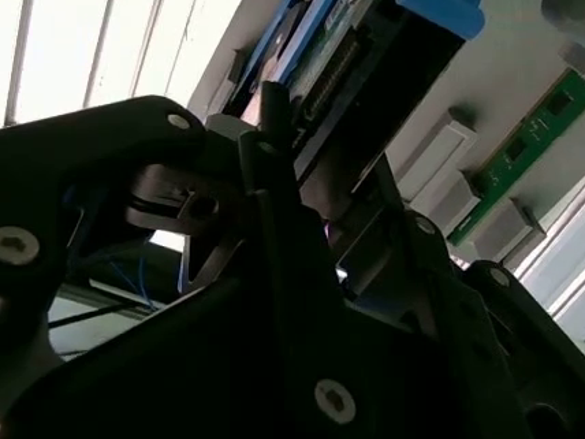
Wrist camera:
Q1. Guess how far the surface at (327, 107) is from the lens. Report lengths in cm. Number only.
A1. 13.4

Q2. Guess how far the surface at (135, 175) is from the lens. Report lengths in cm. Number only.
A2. 10.3

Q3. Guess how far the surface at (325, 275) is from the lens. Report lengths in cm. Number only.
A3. 8.8

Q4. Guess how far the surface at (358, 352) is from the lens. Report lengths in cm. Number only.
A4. 7.8

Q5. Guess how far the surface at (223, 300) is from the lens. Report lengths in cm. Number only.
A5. 8.3

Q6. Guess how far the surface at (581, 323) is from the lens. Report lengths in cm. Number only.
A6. 37.2

